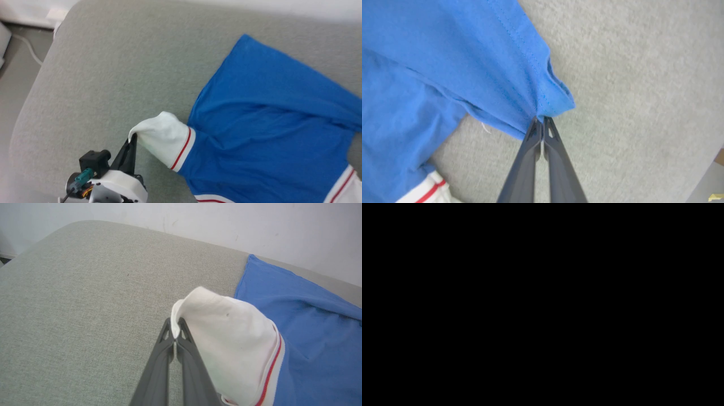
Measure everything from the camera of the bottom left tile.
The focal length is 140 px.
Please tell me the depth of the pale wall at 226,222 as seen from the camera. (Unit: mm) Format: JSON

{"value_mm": 465}

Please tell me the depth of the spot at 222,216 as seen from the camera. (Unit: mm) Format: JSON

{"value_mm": 452}

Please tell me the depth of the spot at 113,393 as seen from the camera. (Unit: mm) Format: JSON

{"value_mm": 145}

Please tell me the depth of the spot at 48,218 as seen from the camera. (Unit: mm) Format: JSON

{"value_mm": 523}

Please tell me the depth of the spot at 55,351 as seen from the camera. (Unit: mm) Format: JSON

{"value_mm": 158}

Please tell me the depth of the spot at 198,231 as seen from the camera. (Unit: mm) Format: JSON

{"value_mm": 499}

